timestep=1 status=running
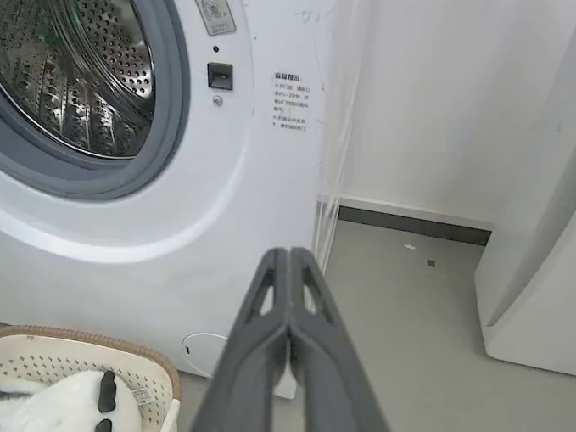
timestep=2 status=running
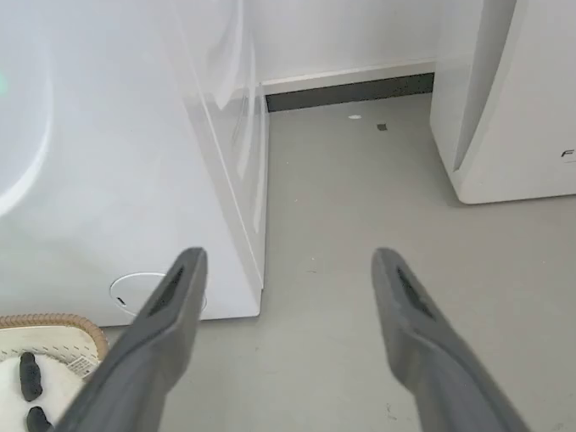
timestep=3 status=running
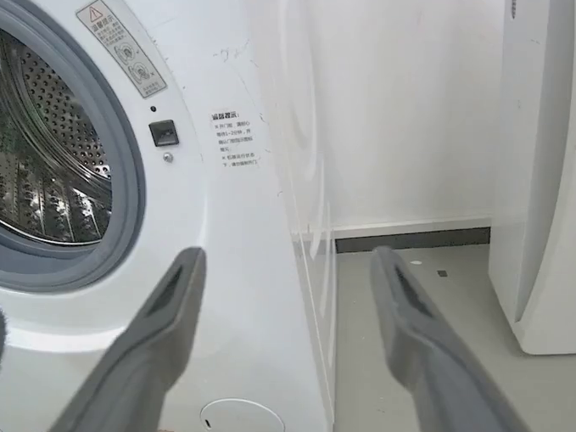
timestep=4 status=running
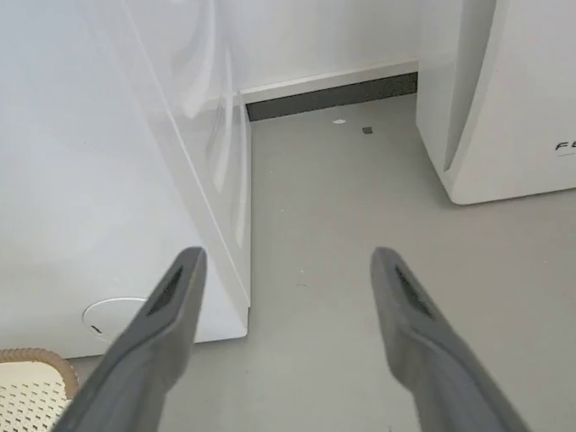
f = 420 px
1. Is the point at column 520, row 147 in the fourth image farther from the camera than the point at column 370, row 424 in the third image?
no
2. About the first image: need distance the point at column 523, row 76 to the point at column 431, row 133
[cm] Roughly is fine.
~19 cm
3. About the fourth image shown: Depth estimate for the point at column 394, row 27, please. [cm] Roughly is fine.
~76 cm
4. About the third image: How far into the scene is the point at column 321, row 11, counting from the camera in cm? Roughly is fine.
~77 cm
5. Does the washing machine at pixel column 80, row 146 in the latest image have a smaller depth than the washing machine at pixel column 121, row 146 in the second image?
yes
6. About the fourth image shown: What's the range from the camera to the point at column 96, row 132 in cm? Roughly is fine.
~28 cm
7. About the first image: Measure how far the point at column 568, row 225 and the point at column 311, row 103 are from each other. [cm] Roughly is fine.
~40 cm
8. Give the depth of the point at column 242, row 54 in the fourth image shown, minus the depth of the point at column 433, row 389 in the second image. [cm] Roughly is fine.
72 cm
